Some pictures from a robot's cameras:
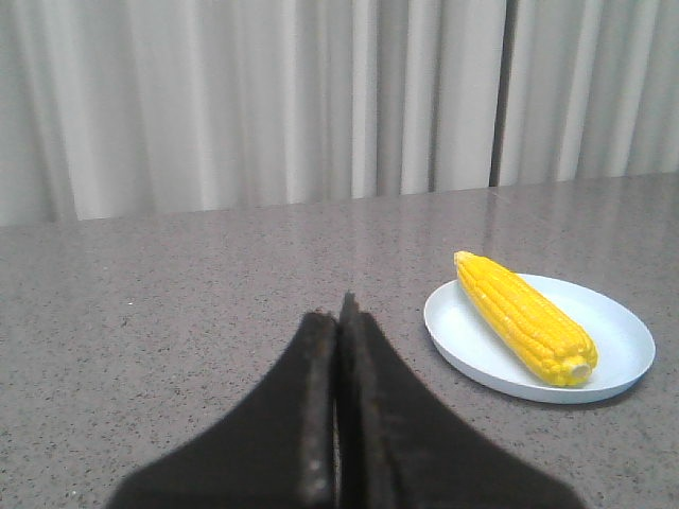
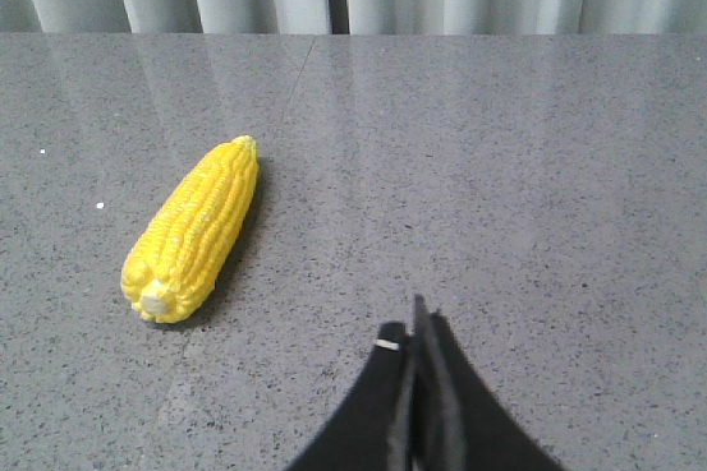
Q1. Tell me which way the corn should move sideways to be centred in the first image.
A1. left

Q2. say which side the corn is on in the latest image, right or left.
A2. left

